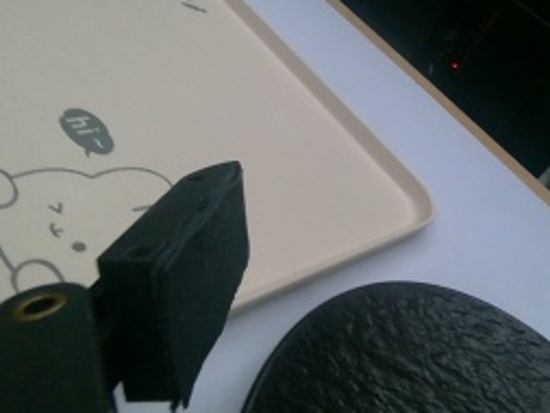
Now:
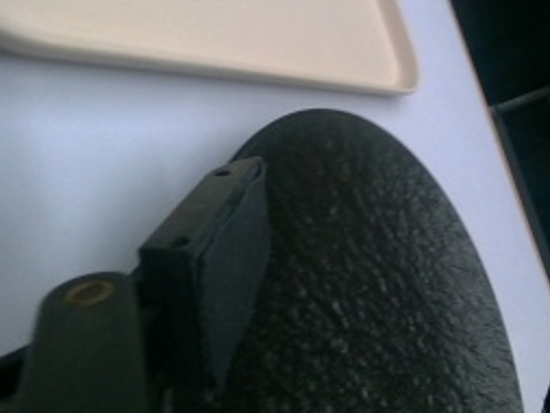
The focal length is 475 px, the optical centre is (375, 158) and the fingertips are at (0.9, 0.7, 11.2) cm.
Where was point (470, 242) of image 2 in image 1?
out of view
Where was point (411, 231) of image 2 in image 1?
[477, 366]
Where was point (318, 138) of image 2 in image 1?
[337, 326]
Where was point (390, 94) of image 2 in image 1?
[413, 232]
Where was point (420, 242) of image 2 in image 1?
[491, 371]
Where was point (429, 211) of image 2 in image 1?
[490, 336]
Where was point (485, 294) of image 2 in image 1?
out of view
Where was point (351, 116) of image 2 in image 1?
[366, 287]
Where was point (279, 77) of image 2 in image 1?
[300, 280]
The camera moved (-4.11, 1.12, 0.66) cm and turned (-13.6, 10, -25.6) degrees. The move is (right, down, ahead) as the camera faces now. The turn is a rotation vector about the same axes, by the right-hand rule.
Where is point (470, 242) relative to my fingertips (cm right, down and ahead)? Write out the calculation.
In image 1: out of view, so can't triangulate
Depth ≈ 25.9 cm
Right of the camera = (x - centre x) × depth / focal length = (470 - 375) × 25.9 / 475 = 5.2 cm
Down from the camera = (y - centre y) × depth / focal length = (242 - 158) × 25.9 / 475 = 4.6 cm
Offset = (right, down, depth) - fingertips = (5.2, 4.6, 25.9) - (0.9, 0.7, 11.2) = (4.3, 3.9, 14.7) cm
Between the fingers? no
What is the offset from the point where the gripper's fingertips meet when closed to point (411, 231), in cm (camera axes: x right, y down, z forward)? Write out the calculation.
In image 1: (477, 366)
Lens distortion: small
Without the rotation = (477, 366) rotated by (13.6, -10, 25.6) degrees = (323, 248)
Shift in x = 323 - 411 = -88 px
Pixels from centre = 323 - 375 = -52 px
Depth = (focal length × move right - pixels from centre × move ahead) / shift = (475 × (-4.11) - (-52) × 0.66) / (-88) = (-1952.25 - (-34.32)) / (-88) = -1917.93 / (-88) = 21.8 cm
Right of the camera = (x - centre x) × depth / focal length = (411 - 375) × 21.8 / 475 = 1.7 cm
Down from the camera = (y - centre y) × depth / focal length = (231 - 158) × 21.8 / 475 = 3.4 cm
Offset = (right, down, depth) - fingertips = (1.7, 3.4, 21.8) - (0.9, 0.7, 11.2) = (0.8, 2.7, 10.6) cm
Between the fingers? no
